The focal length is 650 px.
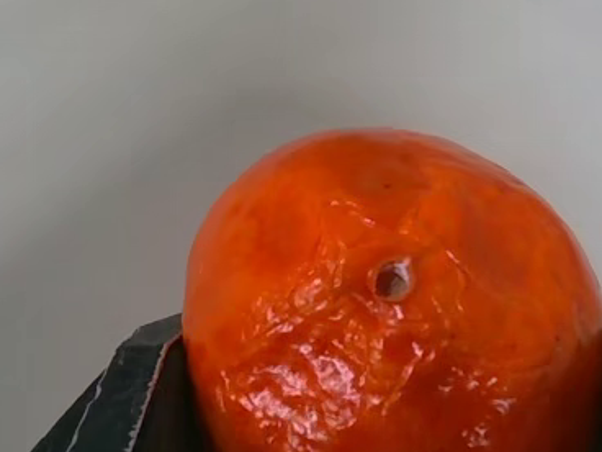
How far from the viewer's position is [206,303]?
78 millimetres

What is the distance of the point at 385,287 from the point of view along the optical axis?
0.229ft

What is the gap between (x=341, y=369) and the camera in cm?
6.8

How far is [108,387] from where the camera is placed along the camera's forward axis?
0.234ft

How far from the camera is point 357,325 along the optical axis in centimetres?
6.8

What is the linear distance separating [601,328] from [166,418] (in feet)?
0.177

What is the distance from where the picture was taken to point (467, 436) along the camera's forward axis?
0.221ft

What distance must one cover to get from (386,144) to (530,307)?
0.027 meters

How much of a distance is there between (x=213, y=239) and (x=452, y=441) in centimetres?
3.7

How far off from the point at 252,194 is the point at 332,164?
0.011 m

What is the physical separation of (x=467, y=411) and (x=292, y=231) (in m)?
0.028

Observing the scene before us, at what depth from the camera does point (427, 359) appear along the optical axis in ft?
0.219

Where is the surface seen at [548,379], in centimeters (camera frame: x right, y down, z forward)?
(2.8, 1.7, 7.0)

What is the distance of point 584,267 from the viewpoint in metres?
0.080

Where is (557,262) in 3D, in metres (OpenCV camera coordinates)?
(0.031, 0.004, 0.076)

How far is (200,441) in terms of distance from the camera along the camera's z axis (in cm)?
8.2

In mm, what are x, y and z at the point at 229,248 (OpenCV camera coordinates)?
(-8, 3, 79)

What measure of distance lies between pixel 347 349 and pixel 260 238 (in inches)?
0.68
